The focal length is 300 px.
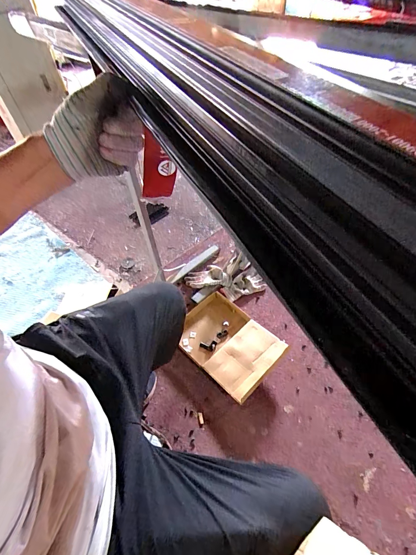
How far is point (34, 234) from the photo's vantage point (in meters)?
1.601

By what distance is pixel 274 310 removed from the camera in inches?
45.34

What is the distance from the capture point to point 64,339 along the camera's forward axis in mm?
508

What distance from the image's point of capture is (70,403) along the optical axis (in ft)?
1.238

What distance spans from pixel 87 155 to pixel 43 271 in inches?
47.55

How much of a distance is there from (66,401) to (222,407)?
2.211ft

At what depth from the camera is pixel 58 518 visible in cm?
29.8

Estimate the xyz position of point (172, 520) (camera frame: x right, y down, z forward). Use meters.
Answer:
(-0.044, 0.300, 0.369)

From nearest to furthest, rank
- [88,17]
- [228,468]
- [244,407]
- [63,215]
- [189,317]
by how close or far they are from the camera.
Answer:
[228,468] → [88,17] → [244,407] → [189,317] → [63,215]

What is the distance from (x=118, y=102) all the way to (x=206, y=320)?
88.5 centimetres

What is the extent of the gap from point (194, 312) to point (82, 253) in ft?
2.232

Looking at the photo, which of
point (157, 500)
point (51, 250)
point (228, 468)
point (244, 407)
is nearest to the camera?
point (157, 500)

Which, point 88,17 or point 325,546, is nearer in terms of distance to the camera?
point 325,546

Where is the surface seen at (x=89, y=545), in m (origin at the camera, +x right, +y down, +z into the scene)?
(-0.129, 0.291, 0.326)

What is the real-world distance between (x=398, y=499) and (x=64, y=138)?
1075 millimetres

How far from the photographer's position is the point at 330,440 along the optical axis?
87.4cm

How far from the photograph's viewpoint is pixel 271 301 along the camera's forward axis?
1175 mm

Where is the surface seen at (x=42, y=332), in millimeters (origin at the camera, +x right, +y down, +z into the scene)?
(-274, 92, 495)

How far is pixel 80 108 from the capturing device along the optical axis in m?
0.350

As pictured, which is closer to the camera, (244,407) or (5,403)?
(5,403)

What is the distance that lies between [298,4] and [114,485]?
100.7 cm

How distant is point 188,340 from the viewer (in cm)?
111.0
